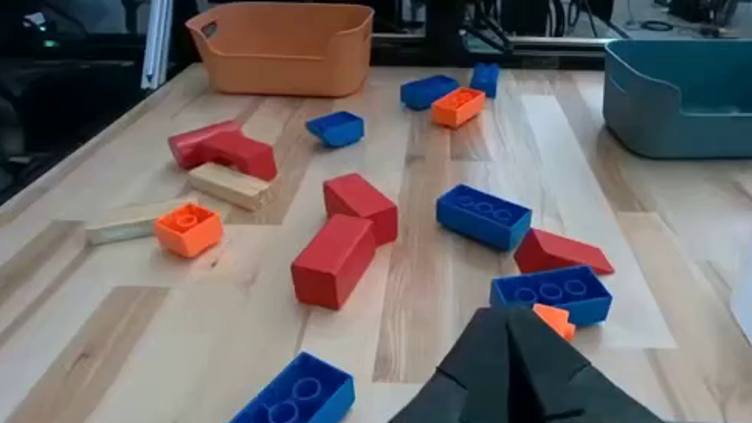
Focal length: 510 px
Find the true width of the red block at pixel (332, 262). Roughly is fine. In reality, the red block at pixel (332, 262) is 40 mm wide.
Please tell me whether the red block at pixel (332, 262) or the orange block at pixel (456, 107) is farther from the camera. Of the two, the red block at pixel (332, 262) and the orange block at pixel (456, 107), the farther is the orange block.
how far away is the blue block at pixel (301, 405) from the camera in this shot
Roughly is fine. The depth of the blue block at pixel (301, 405) is 231 mm.
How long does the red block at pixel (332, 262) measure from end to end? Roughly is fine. Lengthwise, the red block at pixel (332, 262) comes in at around 65 mm.
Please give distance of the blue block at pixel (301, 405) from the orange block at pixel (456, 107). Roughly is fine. The vector from the blue block at pixel (301, 405) to the orange block at pixel (456, 107) has a length of 383 mm.
